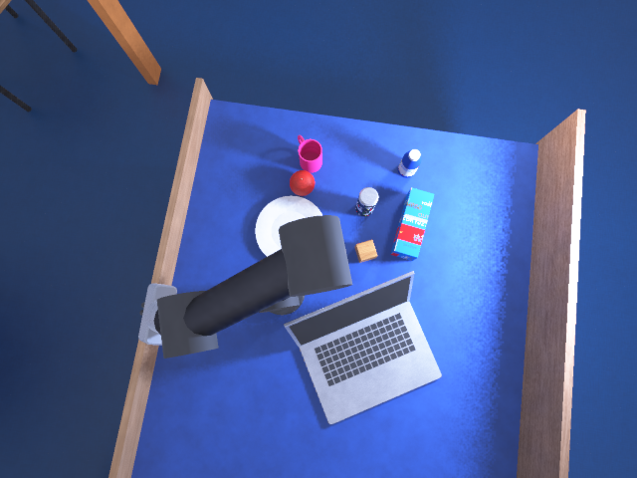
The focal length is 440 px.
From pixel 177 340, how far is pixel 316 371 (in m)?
0.544

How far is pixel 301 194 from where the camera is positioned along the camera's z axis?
4.249ft

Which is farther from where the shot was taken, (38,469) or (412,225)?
(38,469)

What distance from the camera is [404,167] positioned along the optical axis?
1.277 metres

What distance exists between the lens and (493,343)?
4.116ft

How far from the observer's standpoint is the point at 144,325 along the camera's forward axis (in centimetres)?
92.8

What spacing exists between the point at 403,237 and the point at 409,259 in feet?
0.276

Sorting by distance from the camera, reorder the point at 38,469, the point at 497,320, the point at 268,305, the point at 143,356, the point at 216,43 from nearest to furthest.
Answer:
1. the point at 268,305
2. the point at 143,356
3. the point at 497,320
4. the point at 38,469
5. the point at 216,43

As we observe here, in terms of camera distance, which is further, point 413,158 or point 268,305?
point 413,158

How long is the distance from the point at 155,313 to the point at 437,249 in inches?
31.80

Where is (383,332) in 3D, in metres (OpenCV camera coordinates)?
(0.184, 0.263, 1.249)

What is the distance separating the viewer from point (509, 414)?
1220 mm

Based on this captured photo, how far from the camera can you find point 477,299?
1.277m

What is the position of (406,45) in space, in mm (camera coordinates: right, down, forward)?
(449, -986, 2251)

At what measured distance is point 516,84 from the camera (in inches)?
86.96

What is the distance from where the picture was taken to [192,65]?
7.350ft

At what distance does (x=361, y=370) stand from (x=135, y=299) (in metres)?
1.252

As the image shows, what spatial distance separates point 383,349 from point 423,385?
0.491 ft

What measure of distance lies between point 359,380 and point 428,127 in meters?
1.397

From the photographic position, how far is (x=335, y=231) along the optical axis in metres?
0.681

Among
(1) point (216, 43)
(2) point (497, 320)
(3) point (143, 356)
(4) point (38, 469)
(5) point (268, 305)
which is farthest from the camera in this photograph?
(1) point (216, 43)

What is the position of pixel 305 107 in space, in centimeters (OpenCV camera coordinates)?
(-6.7, -65.5, 219.5)
